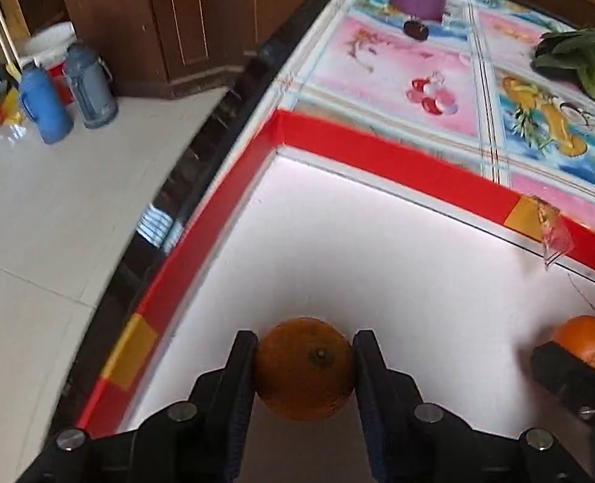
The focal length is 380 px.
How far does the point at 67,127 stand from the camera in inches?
50.29

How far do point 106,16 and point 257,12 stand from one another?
1.857 ft

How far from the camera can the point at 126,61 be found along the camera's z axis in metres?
1.237

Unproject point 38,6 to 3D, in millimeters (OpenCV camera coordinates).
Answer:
(-1232, -1124, 1191)

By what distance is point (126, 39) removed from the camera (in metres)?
1.145

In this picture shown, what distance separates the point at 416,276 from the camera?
0.517ft

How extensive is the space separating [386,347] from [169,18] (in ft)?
4.453

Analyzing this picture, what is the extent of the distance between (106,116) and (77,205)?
41.4 centimetres

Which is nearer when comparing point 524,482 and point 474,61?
point 524,482

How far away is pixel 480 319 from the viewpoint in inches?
5.84

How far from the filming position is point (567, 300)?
15.7 centimetres

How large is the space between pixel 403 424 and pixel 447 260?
0.107 metres

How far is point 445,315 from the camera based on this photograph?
0.486 ft

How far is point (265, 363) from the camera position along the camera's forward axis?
10.4cm

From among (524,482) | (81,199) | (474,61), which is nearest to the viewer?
(524,482)

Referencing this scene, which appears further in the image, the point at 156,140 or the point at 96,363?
the point at 156,140

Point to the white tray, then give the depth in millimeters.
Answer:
(368, 238), 166 millimeters

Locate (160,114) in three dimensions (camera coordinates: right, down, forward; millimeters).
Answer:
(-536, -499, 1343)
